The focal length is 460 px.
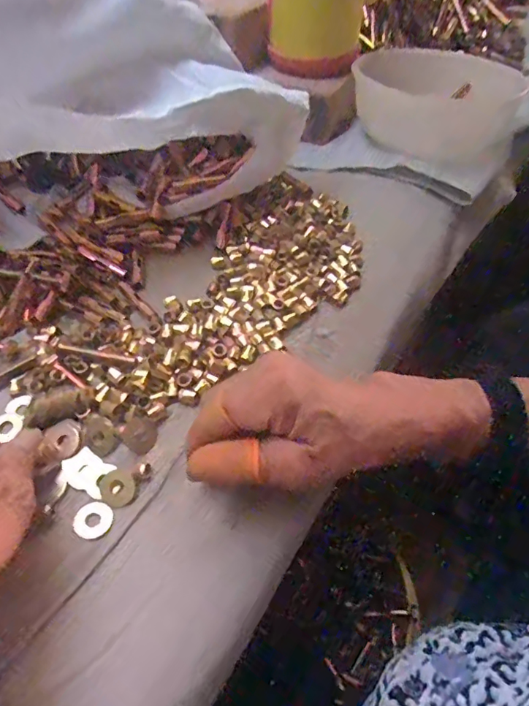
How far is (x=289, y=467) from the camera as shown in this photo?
229 mm

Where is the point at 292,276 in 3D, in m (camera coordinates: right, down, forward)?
(0.022, -0.060, 0.362)

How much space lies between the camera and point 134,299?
1.169 ft

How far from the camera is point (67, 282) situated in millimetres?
359

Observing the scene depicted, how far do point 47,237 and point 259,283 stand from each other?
0.612 feet

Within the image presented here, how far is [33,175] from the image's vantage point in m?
0.409

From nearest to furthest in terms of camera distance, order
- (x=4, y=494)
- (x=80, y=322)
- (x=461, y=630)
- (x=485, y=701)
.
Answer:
(x=4, y=494) → (x=485, y=701) → (x=461, y=630) → (x=80, y=322)

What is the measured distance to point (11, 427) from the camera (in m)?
0.301

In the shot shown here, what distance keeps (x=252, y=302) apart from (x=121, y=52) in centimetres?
22.5

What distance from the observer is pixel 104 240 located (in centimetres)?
38.9

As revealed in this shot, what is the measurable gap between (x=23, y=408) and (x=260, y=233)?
0.747ft

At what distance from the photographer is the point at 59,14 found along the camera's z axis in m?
0.353

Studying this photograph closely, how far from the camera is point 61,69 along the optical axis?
373 mm

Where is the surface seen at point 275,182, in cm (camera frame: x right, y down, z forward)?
(1.0, -15.7, 42.5)

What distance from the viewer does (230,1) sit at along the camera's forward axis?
45.2 centimetres

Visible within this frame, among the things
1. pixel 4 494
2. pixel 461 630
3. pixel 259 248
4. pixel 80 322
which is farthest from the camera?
pixel 259 248

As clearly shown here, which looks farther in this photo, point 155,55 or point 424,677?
point 155,55

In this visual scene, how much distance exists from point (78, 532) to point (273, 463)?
0.119 meters

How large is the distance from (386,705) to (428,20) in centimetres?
63.9

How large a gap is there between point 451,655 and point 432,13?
0.613 metres

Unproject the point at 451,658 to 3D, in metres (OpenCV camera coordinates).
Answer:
(0.112, 0.182, 0.276)

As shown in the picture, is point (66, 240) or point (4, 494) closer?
point (4, 494)

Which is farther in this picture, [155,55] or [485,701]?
[155,55]
